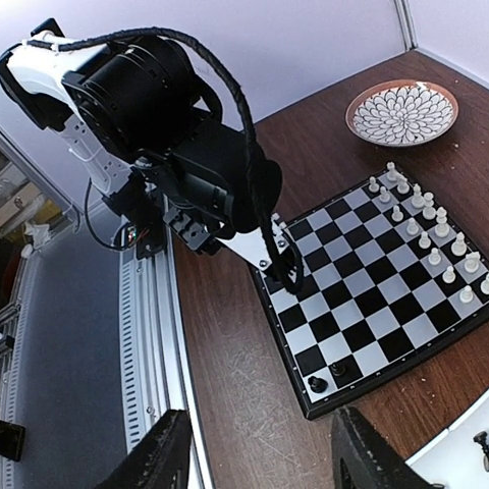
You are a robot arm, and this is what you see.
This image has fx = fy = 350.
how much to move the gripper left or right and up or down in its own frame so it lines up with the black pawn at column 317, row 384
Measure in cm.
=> Right 6.5 cm and down 19.9 cm.
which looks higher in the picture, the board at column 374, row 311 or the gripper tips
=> The board at column 374, row 311.
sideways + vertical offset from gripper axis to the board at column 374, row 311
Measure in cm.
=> Right 13.6 cm and down 14.2 cm.
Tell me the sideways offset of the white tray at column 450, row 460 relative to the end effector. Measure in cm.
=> Right 19.4 cm.
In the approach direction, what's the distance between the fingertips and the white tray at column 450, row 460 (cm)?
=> 8.9 cm.
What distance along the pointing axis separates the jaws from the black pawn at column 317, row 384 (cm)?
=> 20.0 cm.
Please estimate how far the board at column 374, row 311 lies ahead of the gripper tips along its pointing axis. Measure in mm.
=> 259 mm.
